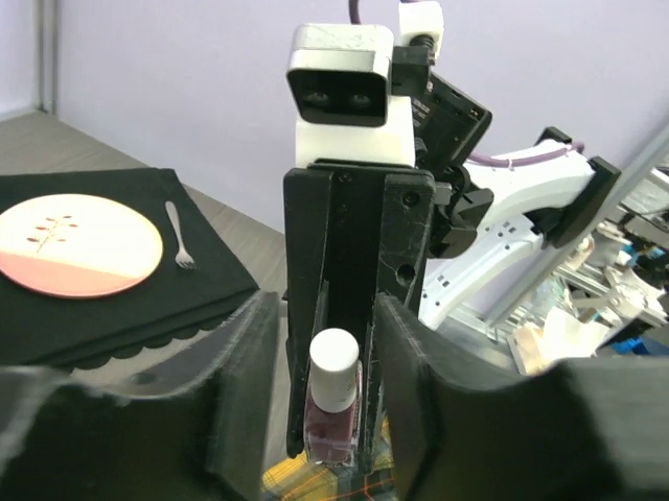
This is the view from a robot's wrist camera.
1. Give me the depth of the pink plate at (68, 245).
Approximately 559 mm
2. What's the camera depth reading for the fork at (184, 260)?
Approximately 631 mm
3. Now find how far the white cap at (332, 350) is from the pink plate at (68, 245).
Approximately 566 mm
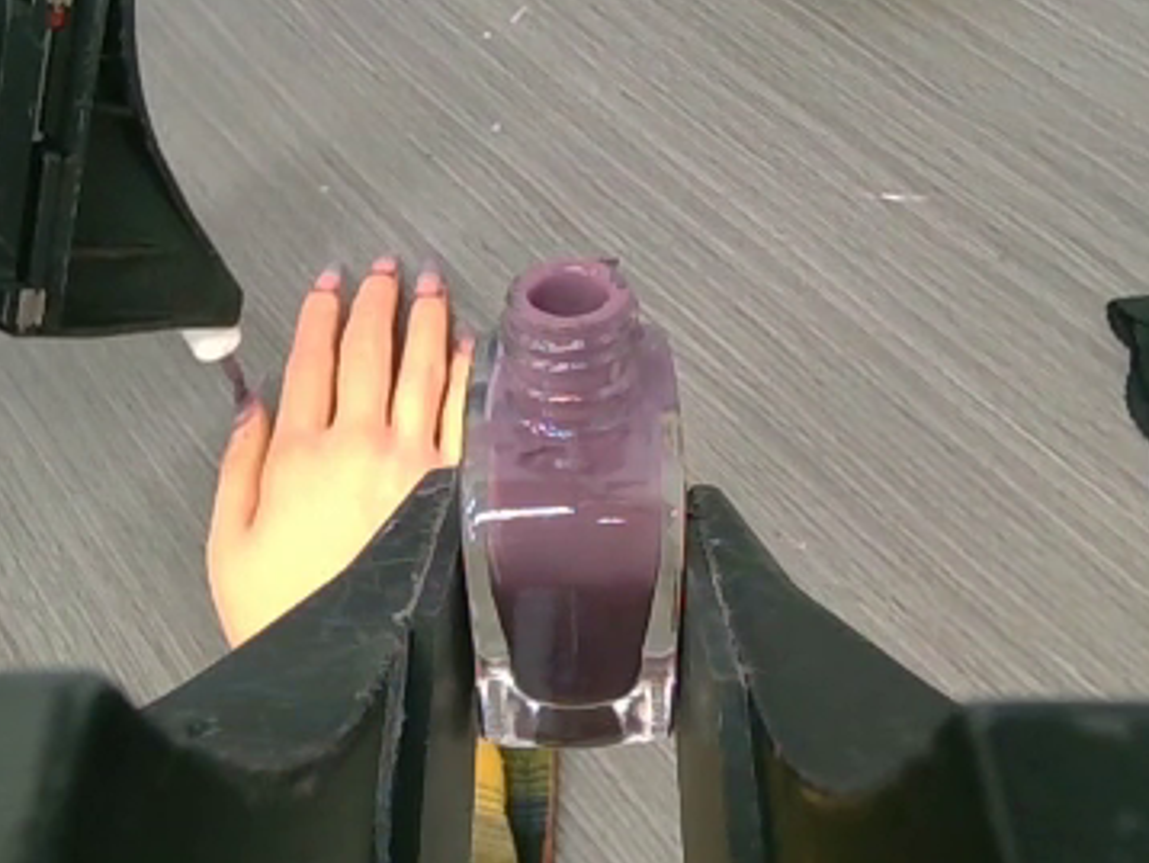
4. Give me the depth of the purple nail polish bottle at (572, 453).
Approximately 113 mm
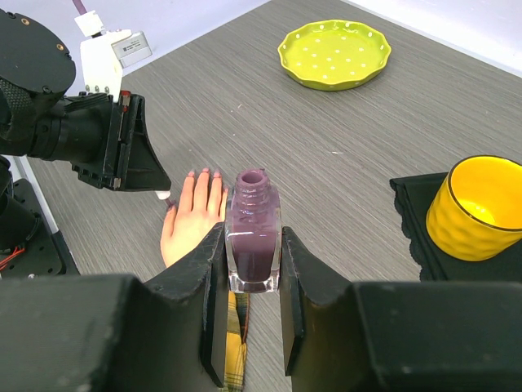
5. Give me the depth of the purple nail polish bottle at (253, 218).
Approximately 113 mm
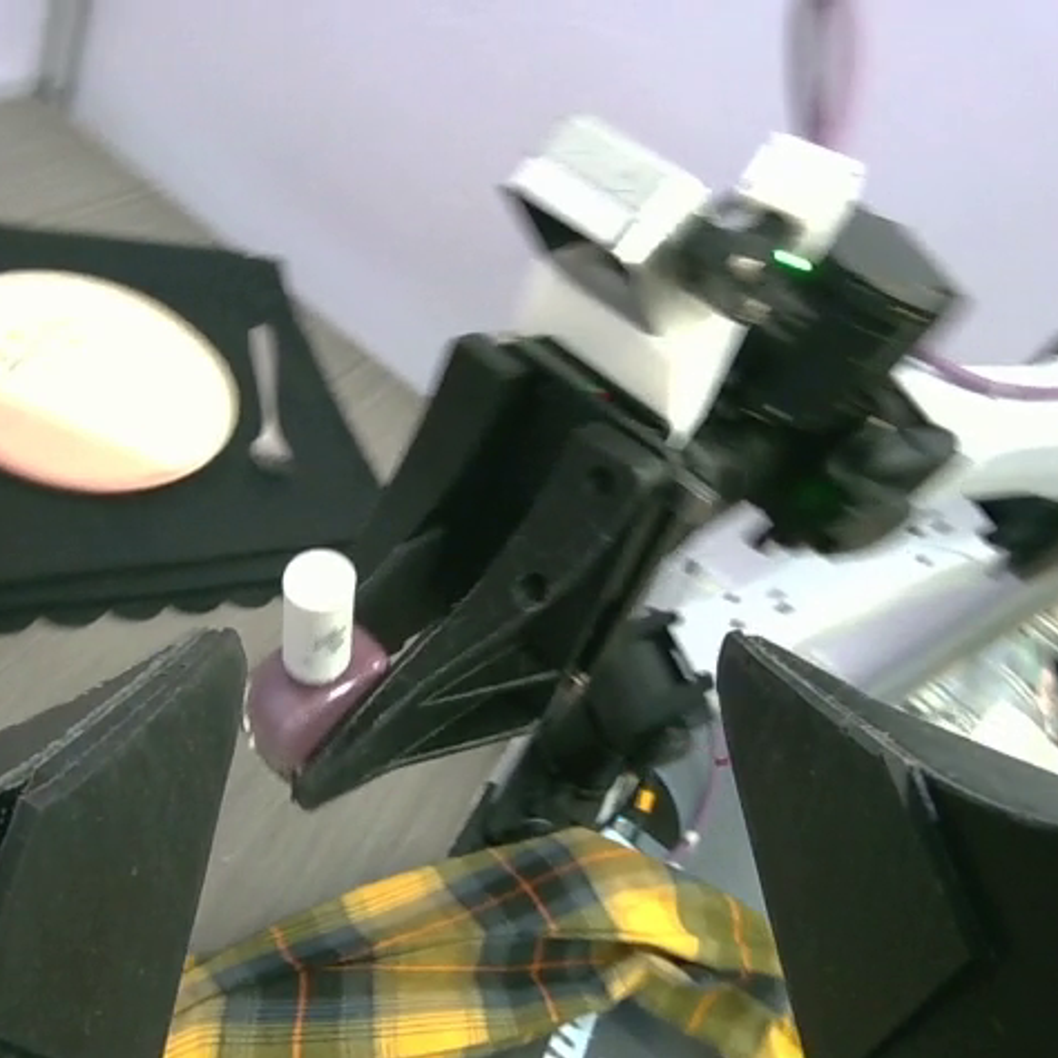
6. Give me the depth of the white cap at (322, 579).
Approximately 191 mm
